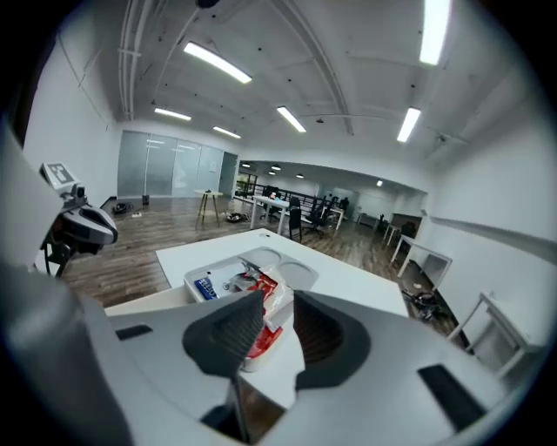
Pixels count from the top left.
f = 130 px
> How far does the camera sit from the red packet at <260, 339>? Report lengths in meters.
Approximately 0.139 m
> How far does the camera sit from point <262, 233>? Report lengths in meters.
Approximately 0.742 m
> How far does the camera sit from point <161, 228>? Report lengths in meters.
Approximately 1.910 m
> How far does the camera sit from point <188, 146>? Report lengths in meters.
Approximately 3.892 m
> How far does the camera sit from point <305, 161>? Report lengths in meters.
Approximately 4.362 m
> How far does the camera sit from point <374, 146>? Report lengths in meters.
Approximately 3.027 m
